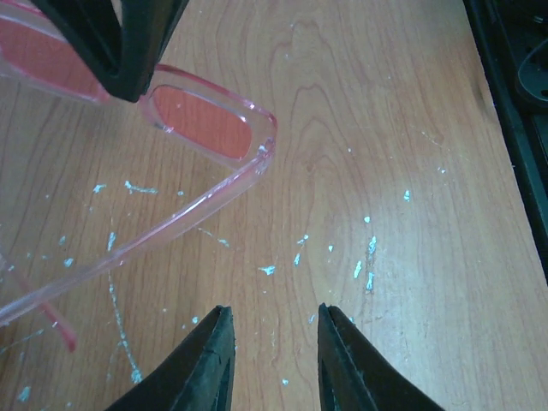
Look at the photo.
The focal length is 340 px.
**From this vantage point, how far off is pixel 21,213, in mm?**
191 millimeters

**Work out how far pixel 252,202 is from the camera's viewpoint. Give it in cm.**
20.3 centimeters

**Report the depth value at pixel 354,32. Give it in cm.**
25.8 centimeters

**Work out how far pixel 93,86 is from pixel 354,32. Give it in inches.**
7.6 inches

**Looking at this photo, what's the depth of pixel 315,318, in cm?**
18.2 centimeters

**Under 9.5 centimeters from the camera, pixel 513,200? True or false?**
false

